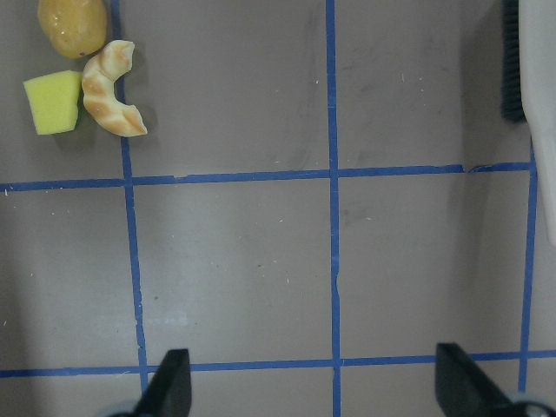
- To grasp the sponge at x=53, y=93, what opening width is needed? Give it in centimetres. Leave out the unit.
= 5.2
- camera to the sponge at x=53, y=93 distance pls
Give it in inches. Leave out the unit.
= 17.4
